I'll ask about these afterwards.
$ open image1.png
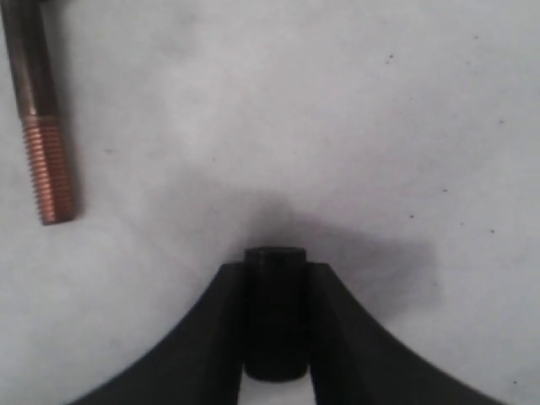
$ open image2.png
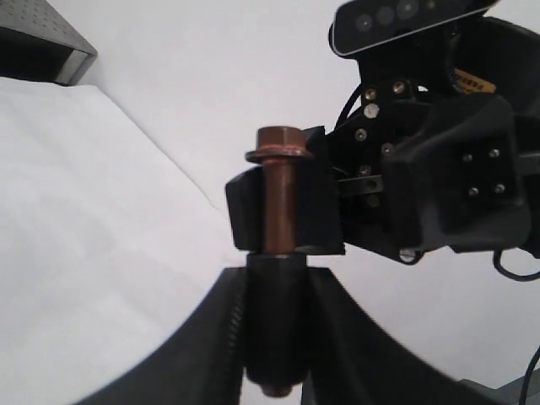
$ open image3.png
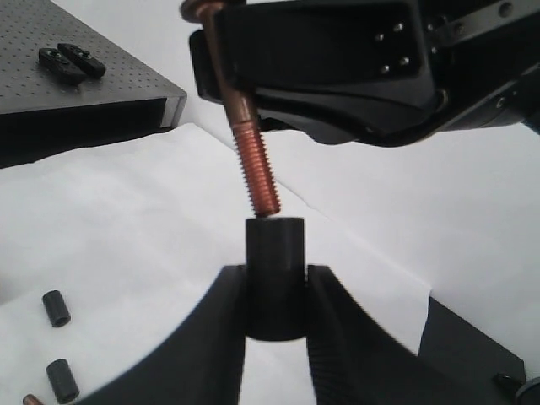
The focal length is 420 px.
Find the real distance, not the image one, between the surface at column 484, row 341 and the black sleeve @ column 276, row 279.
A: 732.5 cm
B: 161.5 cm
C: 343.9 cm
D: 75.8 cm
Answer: D: 75.8 cm
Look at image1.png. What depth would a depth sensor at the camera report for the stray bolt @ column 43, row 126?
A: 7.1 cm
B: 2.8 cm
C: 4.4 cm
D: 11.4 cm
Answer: D: 11.4 cm
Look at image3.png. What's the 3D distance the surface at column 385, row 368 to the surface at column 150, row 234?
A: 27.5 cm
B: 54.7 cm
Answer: B: 54.7 cm
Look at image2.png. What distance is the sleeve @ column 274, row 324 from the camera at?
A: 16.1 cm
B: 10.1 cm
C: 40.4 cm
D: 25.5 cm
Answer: B: 10.1 cm
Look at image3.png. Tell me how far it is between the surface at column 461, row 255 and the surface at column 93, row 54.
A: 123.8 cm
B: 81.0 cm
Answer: B: 81.0 cm
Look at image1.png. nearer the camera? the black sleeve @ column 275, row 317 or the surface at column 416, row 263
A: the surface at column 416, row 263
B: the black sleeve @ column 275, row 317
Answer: B: the black sleeve @ column 275, row 317
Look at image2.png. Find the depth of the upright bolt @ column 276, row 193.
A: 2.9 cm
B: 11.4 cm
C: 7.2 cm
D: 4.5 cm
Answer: B: 11.4 cm
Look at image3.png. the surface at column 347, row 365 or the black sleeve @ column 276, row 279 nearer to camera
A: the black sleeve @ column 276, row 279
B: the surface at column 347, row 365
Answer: B: the surface at column 347, row 365
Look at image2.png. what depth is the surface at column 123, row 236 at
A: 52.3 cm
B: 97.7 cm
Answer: A: 52.3 cm
